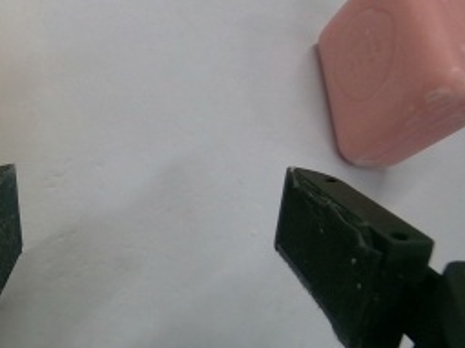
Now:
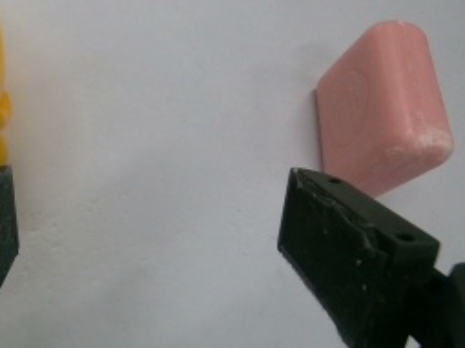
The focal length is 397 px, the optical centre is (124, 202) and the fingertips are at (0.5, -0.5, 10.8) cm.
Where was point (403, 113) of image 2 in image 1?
[445, 48]
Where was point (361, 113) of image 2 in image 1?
[385, 57]
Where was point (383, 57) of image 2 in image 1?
out of view
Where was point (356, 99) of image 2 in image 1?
[376, 42]
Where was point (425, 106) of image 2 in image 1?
out of view
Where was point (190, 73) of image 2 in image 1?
[172, 24]
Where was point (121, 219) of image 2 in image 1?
[95, 196]
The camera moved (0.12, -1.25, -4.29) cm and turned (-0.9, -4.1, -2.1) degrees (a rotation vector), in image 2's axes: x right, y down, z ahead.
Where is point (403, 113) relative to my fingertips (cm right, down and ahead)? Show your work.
Same point in image 1: (445, 48)
Lens distortion: small
With the camera's turn undone = (445, 48) rotated by (0.9, 4.1, 2.1) degrees = (503, 44)
Disparity in x = 503 - 403 = 100 px
Pixels from centre = 503 - 124 = 379 px
Depth = (focal length · move right - pixels from centre · move ahead) / disparity = (397 · 0.12 - 379 · (-4.29)) / 100 = (47.64 - (-1625.91)) / 100 = 1673.55 / 100 = 16.7 cm
Right of the camera ≈ 11.9 cm
Down from the camera ≈ -3.8 cm
Offset = (right, down, depth) - fingertips = (11.9, -3.8, 16.7) - (0.5, -0.5, 10.8) = (11.4, -3.3, 5.9) cm
Would the fingertips close on that exact spot? no
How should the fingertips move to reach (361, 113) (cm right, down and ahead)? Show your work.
Same point in image 1: (385, 57)
Lens distortion: small
With the camera's turn undone = (385, 57) rotated by (0.9, 4.1, 2.1) degrees = (435, 53)
Disparity in x = 435 - 361 = 74 px
Pixels from centre = 435 - 124 = 311 px
Depth = (focal length · move right - pixels from centre · move ahead) / disparity = (397 · 0.12 - 311 · (-4.29)) / 74 = (47.64 - (-1334.19)) / 74 = 1381.83 / 74 = 18.7 cm
Right of the camera = (x - centre x) · depth / focal length = (361 - 124) · 18.7 / 397 = 11.2 cm
Down from the camera = (y - centre y) · depth / focal length = (113 - 202) · 18.7 / 397 = -4.2 cm
Offset = (right, down, depth) - fingertips = (11.2, -4.2, 18.7) - (0.5, -0.5, 10.8) = (10.7, -3.7, 7.9) cm
Would the fingertips close on that exact spot? no
